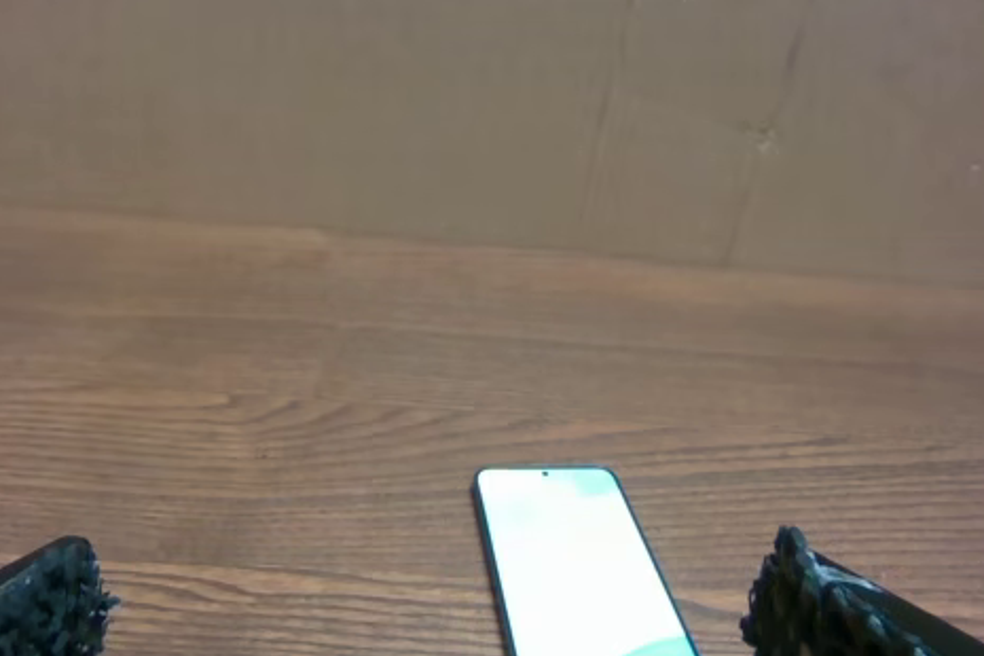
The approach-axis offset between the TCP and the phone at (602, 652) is 12 cm.
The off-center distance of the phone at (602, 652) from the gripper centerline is 6 cm to the right.
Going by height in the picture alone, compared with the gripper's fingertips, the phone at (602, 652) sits lower.
